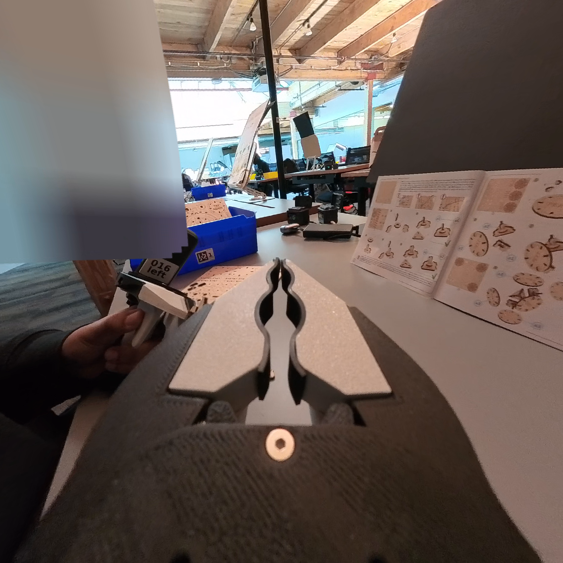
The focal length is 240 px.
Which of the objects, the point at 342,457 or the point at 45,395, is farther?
the point at 45,395

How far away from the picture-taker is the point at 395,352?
7.5 cm

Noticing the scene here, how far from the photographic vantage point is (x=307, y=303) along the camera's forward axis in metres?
0.096

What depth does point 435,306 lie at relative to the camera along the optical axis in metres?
0.320

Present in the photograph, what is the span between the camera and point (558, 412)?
0.182 m

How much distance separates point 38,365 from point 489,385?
17.41 inches

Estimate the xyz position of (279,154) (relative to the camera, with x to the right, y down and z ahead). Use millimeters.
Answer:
(-15, -892, 1657)

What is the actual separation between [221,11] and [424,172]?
5.606 metres

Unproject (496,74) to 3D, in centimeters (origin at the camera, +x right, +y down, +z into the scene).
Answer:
(27.6, -26.5, 30.3)

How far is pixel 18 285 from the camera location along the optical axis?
288.2cm

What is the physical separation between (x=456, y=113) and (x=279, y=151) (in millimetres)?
1492

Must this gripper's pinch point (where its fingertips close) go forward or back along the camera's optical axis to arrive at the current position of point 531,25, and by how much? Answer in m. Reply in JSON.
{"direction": "forward", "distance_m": 0.125}

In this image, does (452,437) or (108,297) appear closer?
(452,437)

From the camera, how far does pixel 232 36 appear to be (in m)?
4.866

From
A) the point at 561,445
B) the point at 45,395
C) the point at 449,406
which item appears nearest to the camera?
the point at 449,406

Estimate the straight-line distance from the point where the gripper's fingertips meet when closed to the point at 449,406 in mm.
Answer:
112

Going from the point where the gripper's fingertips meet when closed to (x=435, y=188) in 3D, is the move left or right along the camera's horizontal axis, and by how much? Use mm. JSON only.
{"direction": "right", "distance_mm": 222}

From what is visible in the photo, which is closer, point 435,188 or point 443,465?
point 443,465

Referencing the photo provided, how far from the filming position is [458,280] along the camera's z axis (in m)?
0.307

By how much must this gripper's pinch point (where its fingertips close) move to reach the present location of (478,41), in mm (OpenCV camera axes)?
(272, -316, 173)

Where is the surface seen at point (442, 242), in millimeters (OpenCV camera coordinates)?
(223, -54, 327)

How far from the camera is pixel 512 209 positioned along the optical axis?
26.5cm

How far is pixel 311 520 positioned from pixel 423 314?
1.052 ft

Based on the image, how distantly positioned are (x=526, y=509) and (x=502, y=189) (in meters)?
0.297

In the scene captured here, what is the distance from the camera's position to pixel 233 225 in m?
0.553

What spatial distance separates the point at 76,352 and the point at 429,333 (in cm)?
38.9

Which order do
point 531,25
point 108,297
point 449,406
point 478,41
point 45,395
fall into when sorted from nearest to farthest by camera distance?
point 449,406 < point 45,395 < point 531,25 < point 478,41 < point 108,297
